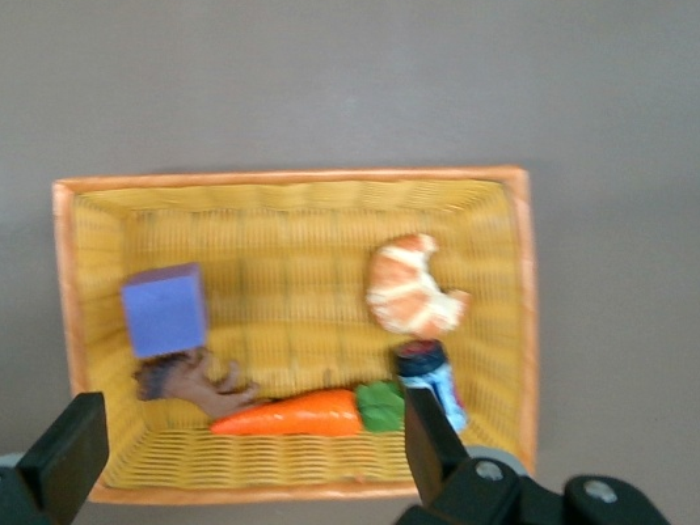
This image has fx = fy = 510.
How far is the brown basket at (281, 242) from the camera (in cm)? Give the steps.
Real size ≈ 28.8 cm
Edges: (292, 172), (302, 498)
Size in pixels = √((302 - 292)² + (498 - 172)²) = 326 px
Distance = focal length · real size / size in pixels = 510 · 28.8 / 326 = 45.1 cm
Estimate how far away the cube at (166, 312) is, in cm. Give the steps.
Real size ≈ 7.1 cm
Edges: (158, 270), (174, 351)
Size in pixels = √((174 - 158)² + (351 - 270)²) = 83 px
Distance = focal length · real size / size in pixels = 510 · 7.1 / 83 = 43.6 cm
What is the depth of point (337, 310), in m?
0.498
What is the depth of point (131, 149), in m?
0.482
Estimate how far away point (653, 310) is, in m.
0.509
